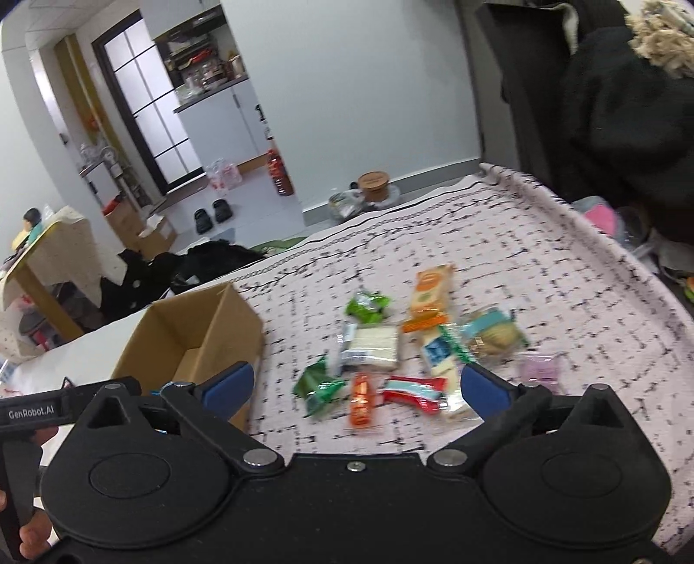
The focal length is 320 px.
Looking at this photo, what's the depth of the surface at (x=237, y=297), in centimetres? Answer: It's about 36.4 cm away.
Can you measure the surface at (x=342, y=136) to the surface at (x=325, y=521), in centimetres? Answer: Roughly 144.5 cm.
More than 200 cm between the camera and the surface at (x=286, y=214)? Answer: no
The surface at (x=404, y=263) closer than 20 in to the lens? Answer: yes
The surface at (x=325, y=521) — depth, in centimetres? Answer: Its depth is about 4.1 cm.
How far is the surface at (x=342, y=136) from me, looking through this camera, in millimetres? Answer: That's 1311 mm.
